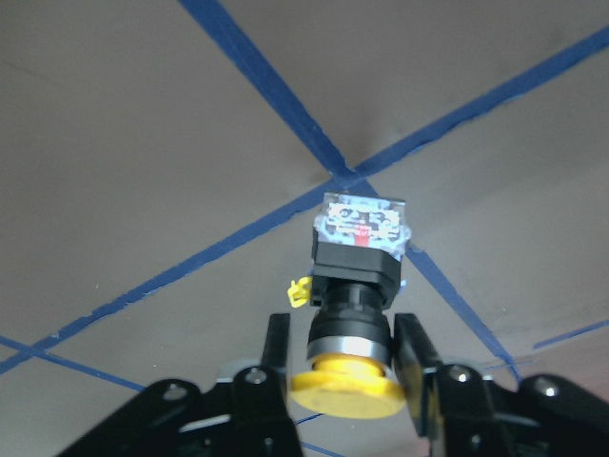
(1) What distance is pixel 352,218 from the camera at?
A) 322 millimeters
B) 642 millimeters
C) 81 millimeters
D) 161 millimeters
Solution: D)
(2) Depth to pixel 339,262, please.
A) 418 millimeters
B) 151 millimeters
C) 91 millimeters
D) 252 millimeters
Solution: B)
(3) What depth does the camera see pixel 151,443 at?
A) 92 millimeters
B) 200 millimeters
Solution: A)
